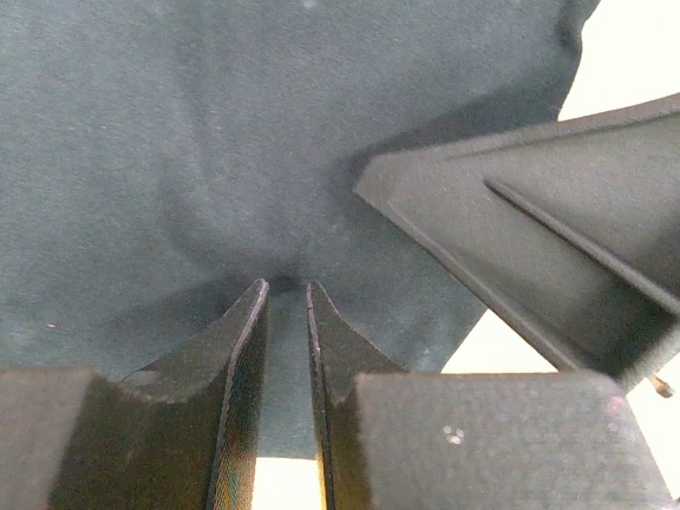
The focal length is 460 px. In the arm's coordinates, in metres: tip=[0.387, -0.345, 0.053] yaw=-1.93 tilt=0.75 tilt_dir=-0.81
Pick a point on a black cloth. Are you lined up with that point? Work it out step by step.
Black cloth: pixel (156, 119)
Going straight down, the gripper lands at: (259, 266)
Gap right in the image ≈ -0.033 m
Gap up in the image ≈ 0.055 m
Image right, in the arm's axes = (cos(yaw), sin(yaw)) = (cos(-1.93), sin(-1.93)) = (-0.352, -0.936)
Image up, in the arm's axes = (-sin(yaw), cos(yaw)) = (0.936, -0.352)
Move = gap right · image right + gap up · image up = -0.033 · (-0.352, -0.936) + 0.055 · (0.936, -0.352) = (0.063, 0.012) m
New position = tip + move = (0.387, -0.345) + (0.063, 0.012) = (0.450, -0.333) m
Length of the move = √(0.063² + 0.012²) = 0.064 m
Lined up (within 0.02 m)? 0.064 ≥ 0.02, so no
